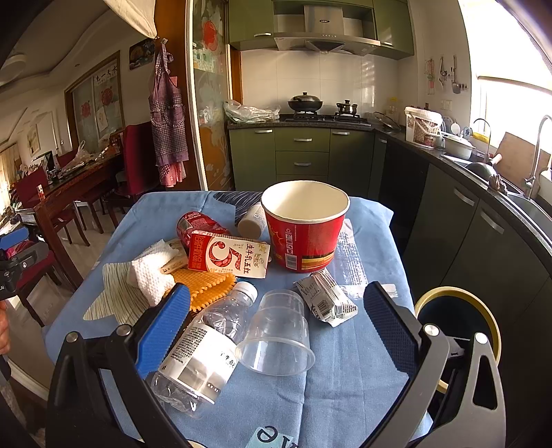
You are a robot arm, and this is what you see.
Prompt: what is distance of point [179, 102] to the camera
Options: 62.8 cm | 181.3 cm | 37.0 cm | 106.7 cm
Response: 106.7 cm

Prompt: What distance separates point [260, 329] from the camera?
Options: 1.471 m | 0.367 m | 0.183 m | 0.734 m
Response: 0.183 m

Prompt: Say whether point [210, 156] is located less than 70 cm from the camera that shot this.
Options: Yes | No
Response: No

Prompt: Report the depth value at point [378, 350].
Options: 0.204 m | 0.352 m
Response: 0.204 m

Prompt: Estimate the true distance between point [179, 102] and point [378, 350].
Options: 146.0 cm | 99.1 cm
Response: 146.0 cm

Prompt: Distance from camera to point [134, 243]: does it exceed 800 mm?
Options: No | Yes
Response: No

